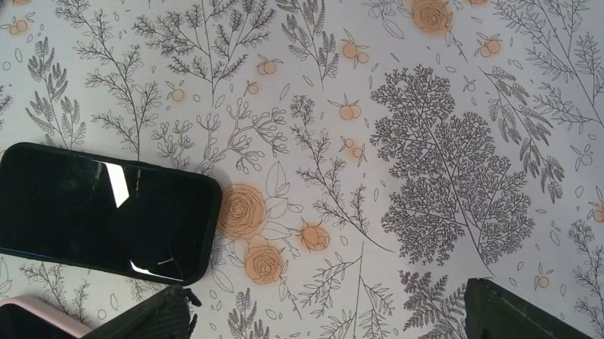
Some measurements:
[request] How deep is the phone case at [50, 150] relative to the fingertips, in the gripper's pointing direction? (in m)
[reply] 0.134 m.
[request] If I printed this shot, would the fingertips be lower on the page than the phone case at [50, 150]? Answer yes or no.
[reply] Yes.
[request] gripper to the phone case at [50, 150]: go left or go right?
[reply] Left.
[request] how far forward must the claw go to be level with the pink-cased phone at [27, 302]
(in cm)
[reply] Approximately 8.4 cm.
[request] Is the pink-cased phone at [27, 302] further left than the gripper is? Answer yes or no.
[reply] Yes.
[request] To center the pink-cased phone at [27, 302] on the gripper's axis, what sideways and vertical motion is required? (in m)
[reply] 0.201 m left and 0.091 m down.
